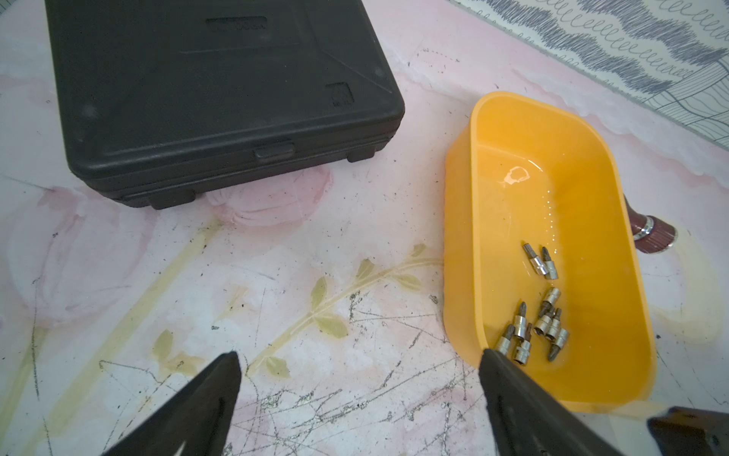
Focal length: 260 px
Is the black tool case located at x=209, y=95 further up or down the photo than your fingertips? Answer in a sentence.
The black tool case located at x=209, y=95 is further up in the photo.
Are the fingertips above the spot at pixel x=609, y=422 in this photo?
Yes.
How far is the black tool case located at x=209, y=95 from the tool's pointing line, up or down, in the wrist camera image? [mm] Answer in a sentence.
That's 81mm up, gripper frame.
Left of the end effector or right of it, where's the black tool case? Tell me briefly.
Left!
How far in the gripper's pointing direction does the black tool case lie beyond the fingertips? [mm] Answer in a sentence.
That'd be 127mm.
